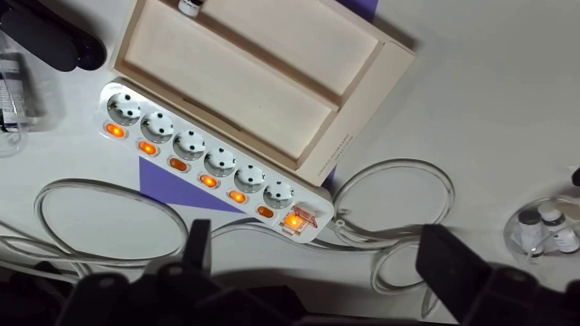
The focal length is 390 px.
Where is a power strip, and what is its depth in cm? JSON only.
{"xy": [194, 154], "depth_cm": 48.0}
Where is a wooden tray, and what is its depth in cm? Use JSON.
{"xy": [278, 69], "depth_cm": 43.3}
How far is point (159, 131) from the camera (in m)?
0.472
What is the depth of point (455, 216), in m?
0.528
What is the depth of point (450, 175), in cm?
49.7
